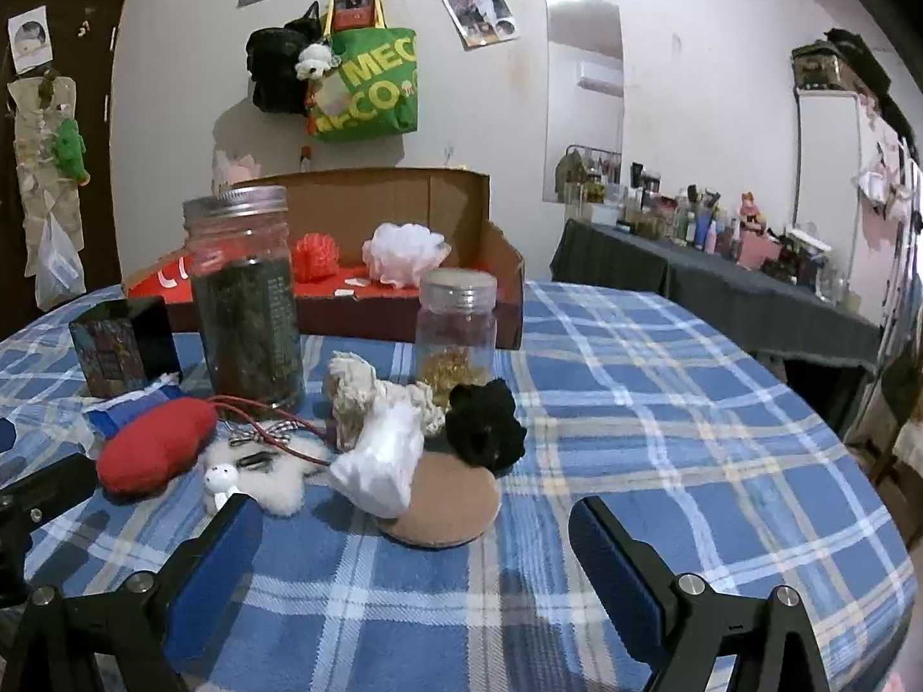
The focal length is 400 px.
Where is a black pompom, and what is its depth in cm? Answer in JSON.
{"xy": [485, 432], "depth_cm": 17.0}
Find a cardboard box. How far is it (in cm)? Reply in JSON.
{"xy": [347, 204], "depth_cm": 49.0}
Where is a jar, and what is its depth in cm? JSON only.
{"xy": [240, 274], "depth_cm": 17.4}
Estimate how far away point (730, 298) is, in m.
0.661
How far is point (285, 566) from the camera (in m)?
0.134
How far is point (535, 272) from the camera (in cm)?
135.2
